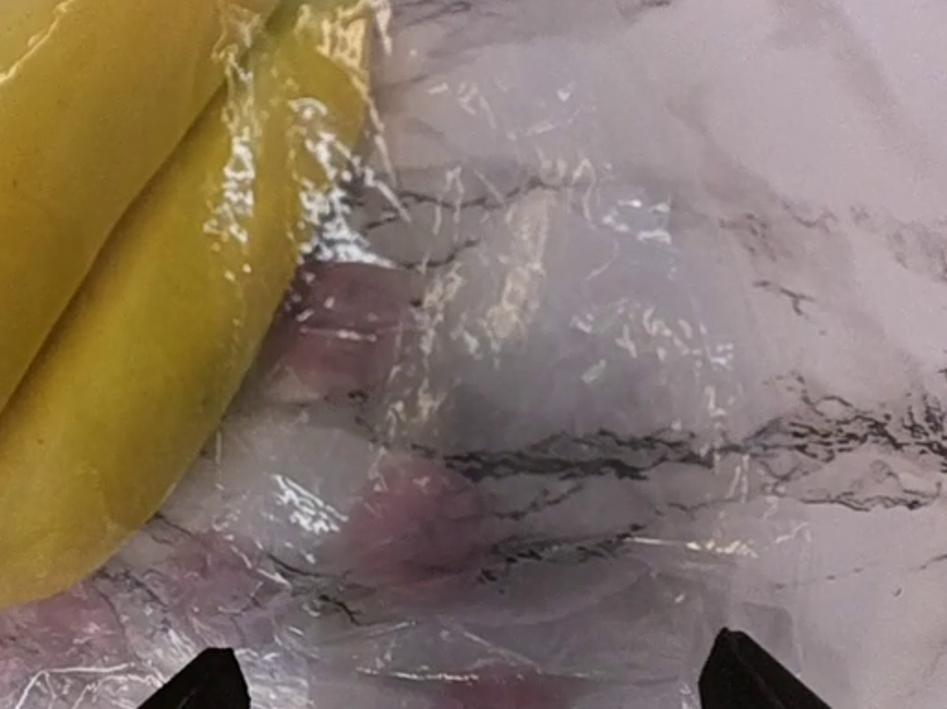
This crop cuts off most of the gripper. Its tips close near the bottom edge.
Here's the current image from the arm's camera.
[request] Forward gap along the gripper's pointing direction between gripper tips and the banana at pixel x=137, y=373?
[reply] Roughly 0.7 cm.
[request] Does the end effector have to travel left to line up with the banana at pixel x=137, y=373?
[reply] Yes
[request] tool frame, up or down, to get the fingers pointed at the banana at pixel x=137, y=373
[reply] Up.
